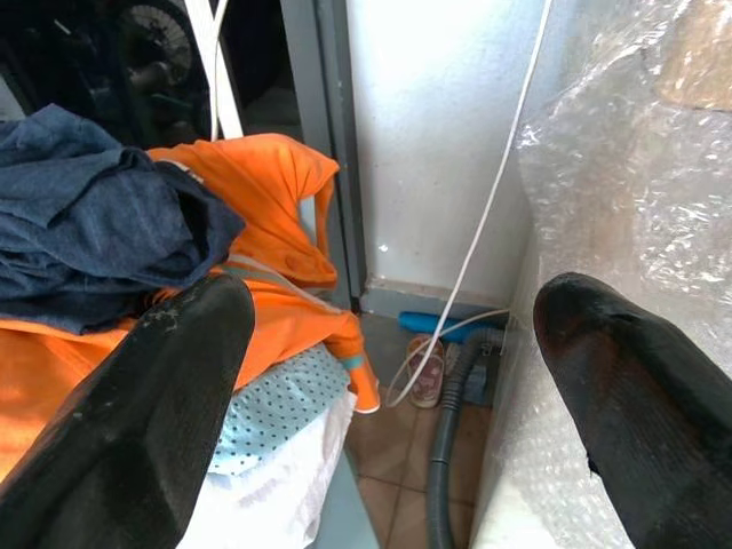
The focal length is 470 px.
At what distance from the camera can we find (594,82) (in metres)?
0.167

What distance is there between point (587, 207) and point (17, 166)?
0.313m

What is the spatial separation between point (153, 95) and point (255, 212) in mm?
857

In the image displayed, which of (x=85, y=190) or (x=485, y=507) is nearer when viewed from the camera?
(x=85, y=190)

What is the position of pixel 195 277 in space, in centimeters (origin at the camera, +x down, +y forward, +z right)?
(0.3, 28.0, -10.4)

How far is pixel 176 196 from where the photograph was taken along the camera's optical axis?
270 mm

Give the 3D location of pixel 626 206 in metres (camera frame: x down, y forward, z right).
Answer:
(-0.026, 0.183, 0.102)

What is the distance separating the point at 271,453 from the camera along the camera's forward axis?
22.6 cm

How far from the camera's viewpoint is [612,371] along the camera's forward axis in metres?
0.075

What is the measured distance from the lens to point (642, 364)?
2.66 inches

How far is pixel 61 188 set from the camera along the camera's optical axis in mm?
251

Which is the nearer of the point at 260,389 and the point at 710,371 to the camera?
the point at 710,371

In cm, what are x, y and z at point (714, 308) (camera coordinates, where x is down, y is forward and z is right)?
(1.3, 17.4, 13.0)

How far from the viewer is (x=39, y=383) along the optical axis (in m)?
0.212

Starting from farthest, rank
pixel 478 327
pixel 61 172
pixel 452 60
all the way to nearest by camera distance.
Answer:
pixel 478 327, pixel 452 60, pixel 61 172

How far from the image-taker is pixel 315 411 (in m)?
0.257

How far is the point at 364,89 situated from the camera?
784 millimetres

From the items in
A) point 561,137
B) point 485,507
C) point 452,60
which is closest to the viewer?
point 561,137

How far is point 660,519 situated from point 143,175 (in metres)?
0.283

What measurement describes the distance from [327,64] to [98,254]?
57.7cm

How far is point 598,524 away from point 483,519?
0.302 meters

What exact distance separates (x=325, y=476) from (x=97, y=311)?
0.506 feet

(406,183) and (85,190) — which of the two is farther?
(406,183)
